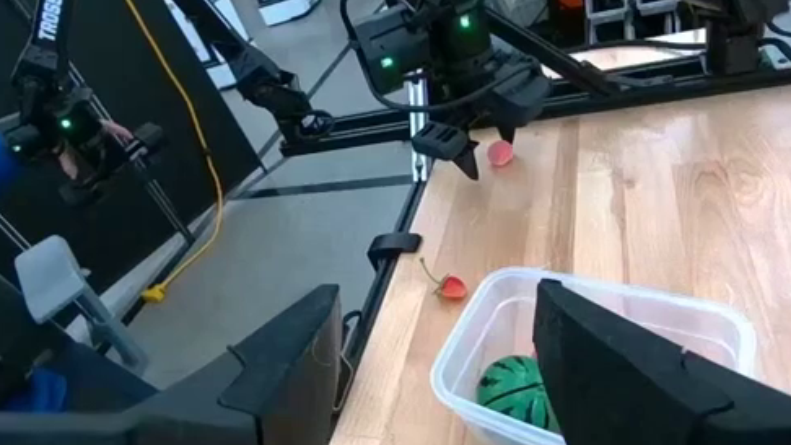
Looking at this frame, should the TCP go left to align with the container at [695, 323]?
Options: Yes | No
No
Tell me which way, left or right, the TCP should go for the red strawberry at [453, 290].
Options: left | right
right
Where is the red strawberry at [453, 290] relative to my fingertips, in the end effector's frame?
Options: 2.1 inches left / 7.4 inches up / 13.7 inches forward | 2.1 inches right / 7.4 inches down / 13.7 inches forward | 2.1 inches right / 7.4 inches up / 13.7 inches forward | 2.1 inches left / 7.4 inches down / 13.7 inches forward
2.1 inches right / 7.4 inches down / 13.7 inches forward
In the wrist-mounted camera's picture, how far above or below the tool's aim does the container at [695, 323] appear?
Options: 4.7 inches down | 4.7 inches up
4.7 inches down
